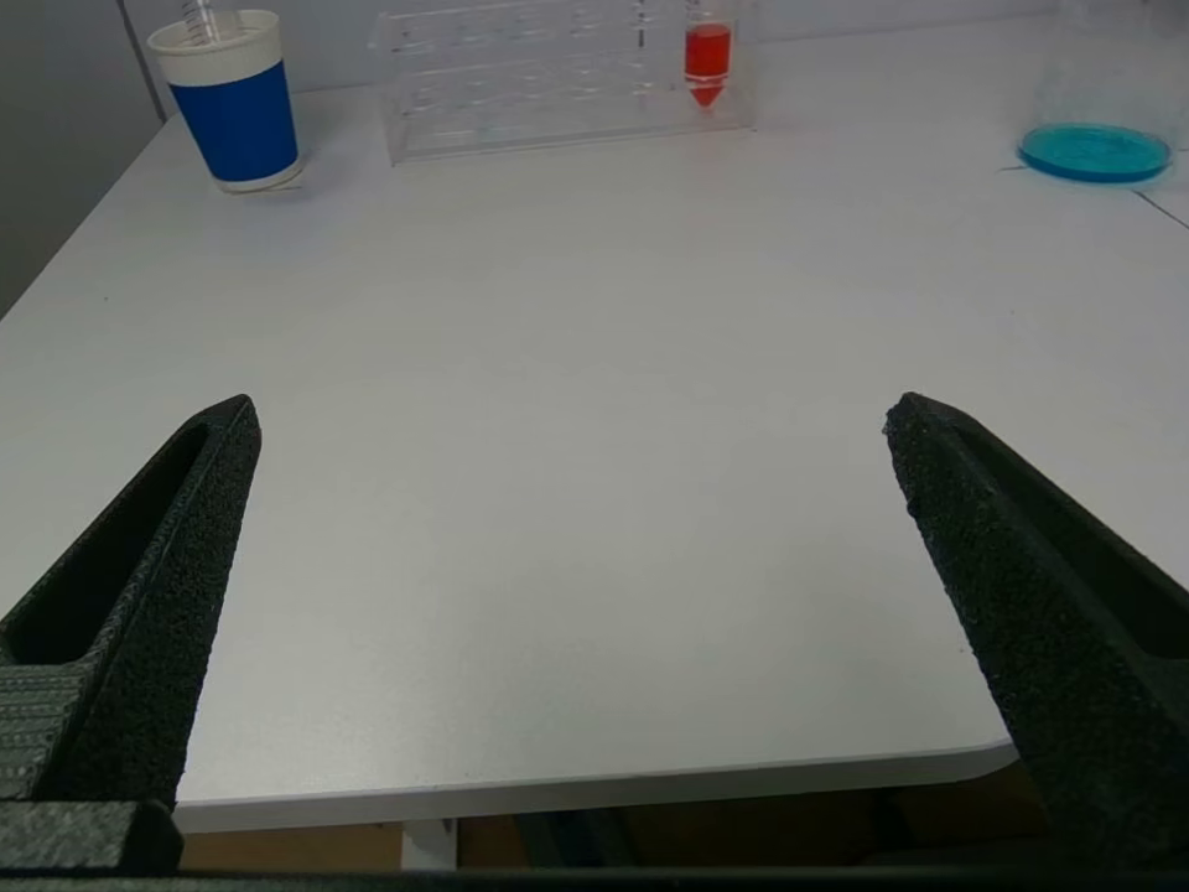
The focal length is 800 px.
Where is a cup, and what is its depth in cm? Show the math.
Location: (226, 78)
Opposite edges: (180, 113), (288, 93)
Apparent span = sqrt((288 - 180)^2 + (113 - 93)^2) = 110 px
Physical span ≈ 6.7 cm
Distance from the camera = focal length * physical span / apparent span = 800 * 6.7 / 110 = 48.7 cm
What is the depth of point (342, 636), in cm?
26.1
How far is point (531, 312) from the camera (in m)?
0.387
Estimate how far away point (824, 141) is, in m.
0.492
